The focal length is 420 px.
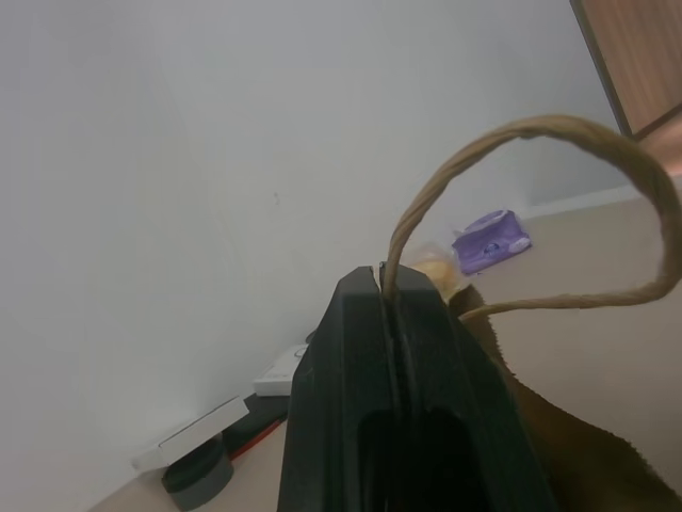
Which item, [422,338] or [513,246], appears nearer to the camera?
[422,338]

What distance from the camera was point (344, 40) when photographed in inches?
31.37

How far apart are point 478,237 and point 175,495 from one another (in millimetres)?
569

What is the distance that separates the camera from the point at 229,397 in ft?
2.104

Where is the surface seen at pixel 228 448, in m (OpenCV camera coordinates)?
(-0.136, 0.232, 0.511)

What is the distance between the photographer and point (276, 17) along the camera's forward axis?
0.766m

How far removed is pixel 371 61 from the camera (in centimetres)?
81.1

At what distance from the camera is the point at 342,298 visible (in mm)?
76

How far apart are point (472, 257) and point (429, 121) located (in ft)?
1.027

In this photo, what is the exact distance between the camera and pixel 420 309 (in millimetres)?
70

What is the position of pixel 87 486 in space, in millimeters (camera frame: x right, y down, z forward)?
(-335, 304, 554)

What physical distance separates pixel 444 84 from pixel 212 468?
800mm

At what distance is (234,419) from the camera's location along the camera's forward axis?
48.8 centimetres

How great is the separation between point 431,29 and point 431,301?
0.941 m

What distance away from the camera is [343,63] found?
0.793 metres

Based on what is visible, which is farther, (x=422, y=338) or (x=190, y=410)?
(x=190, y=410)

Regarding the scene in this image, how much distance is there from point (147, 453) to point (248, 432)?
0.121 meters

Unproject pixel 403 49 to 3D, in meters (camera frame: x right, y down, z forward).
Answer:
(0.125, -0.417, 0.837)

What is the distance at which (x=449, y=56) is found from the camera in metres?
0.877

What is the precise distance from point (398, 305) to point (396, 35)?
891mm

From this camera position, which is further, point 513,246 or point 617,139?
point 513,246
